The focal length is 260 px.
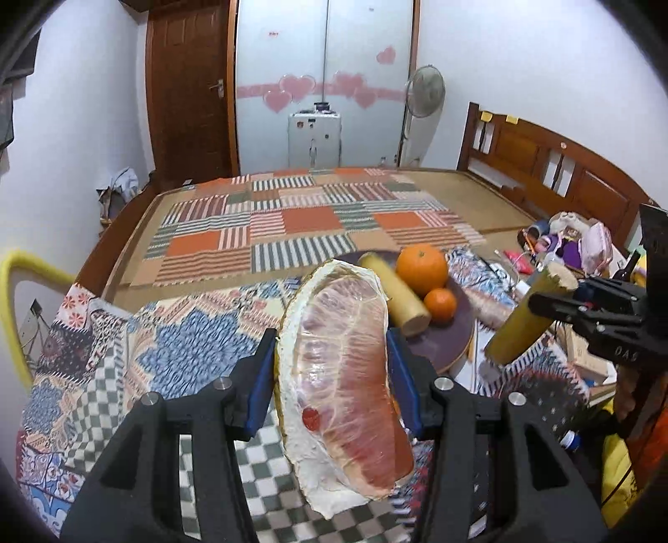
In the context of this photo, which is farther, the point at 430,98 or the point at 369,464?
the point at 430,98

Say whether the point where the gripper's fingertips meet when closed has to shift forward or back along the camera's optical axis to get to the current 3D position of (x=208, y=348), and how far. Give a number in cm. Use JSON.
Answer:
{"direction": "forward", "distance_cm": 10.9}

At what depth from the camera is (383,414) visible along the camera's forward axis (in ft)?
0.32

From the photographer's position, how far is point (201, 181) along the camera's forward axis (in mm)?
2333

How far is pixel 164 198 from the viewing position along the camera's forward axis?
39.24 inches

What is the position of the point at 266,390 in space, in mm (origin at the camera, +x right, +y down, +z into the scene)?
(-26, 45, 86)

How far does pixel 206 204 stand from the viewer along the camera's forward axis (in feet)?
3.03

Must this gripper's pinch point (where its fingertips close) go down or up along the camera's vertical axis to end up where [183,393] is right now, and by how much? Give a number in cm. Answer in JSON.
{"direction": "down", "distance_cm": 8.4}

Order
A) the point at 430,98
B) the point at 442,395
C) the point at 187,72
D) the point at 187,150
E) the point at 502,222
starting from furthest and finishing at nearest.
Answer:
1. the point at 187,150
2. the point at 187,72
3. the point at 430,98
4. the point at 502,222
5. the point at 442,395

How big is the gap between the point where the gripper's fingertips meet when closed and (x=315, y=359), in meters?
0.03

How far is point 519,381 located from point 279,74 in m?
2.16

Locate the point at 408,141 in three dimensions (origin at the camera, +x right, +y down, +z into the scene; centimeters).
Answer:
(62.1, -108.6, 193.6)

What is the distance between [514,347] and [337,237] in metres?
0.62

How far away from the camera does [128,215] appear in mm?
714

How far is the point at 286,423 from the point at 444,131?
2.11 metres

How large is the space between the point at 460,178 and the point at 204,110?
2.32 m

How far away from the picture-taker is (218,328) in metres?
0.26

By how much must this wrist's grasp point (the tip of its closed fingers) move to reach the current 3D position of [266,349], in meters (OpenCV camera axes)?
(-0.027, -0.003, -0.034)

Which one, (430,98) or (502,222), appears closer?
(502,222)

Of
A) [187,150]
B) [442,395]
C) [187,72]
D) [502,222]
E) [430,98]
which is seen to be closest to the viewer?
[442,395]

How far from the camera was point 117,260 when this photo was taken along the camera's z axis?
1.997 feet

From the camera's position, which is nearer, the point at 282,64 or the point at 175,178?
the point at 282,64

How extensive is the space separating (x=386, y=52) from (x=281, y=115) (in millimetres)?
1062

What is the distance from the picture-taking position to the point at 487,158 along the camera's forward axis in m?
1.30

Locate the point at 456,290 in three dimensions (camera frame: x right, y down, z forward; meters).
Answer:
(0.147, 0.026, 0.288)

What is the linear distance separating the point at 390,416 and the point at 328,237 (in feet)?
2.22

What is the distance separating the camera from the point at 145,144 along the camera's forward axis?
1.85 m
